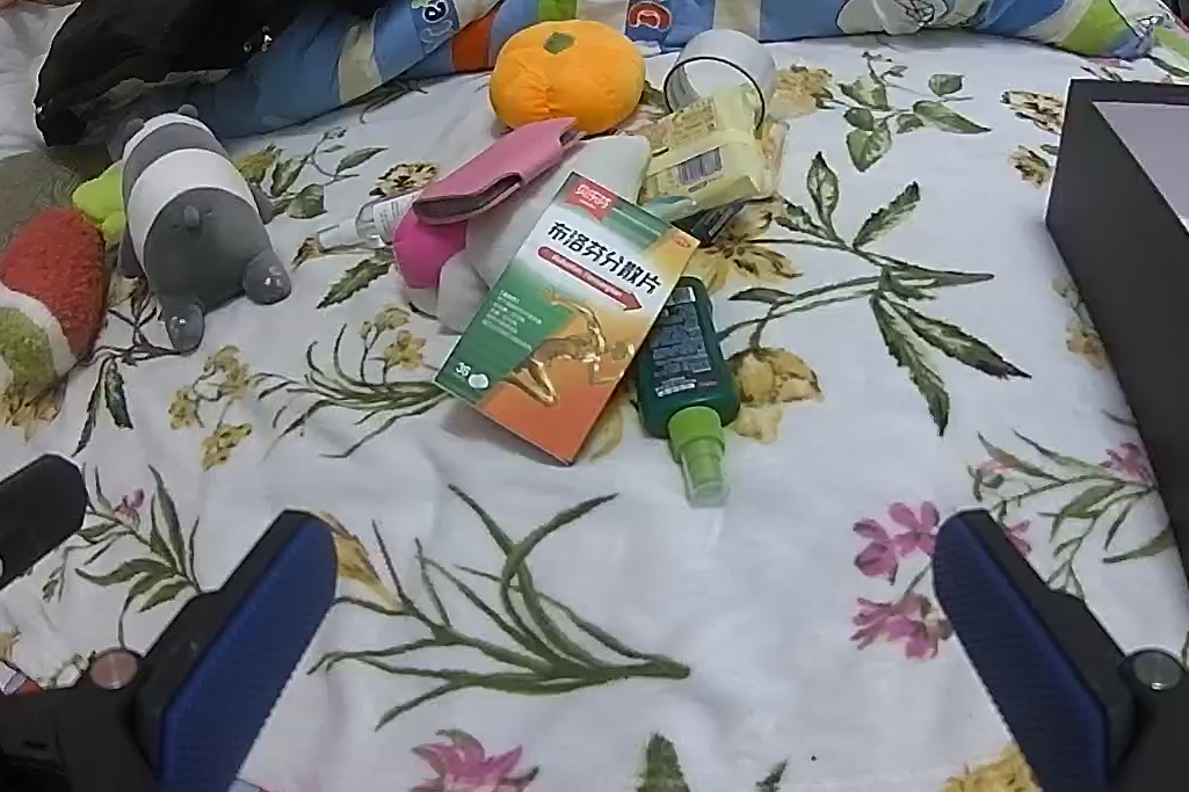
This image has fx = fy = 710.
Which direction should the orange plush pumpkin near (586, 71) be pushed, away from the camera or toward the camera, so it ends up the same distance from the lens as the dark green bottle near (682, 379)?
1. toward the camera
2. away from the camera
1
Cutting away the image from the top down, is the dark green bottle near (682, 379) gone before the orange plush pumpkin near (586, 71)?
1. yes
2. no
2
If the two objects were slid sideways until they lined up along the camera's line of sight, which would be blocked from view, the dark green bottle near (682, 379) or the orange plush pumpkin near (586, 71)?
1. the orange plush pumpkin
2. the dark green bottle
1
